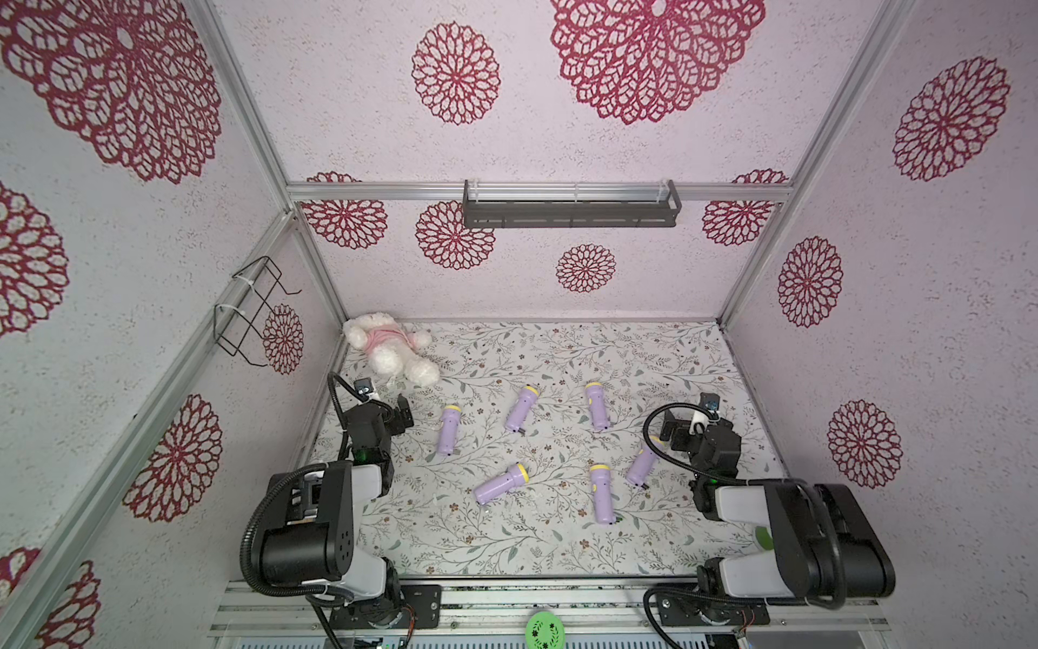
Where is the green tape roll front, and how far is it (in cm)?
(544, 629), 69.1 cm
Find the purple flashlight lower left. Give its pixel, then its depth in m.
(519, 475), 0.886 m
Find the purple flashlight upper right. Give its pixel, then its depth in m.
(594, 391), 1.045 m
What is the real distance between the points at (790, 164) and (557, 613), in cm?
108.6
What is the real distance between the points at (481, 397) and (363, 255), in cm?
50.6
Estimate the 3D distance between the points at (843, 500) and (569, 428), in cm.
58.0
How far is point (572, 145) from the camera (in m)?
0.883
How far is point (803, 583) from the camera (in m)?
0.447
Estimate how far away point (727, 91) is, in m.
0.805
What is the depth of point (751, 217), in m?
1.019
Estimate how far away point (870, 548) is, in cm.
45.0
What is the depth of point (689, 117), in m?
0.835
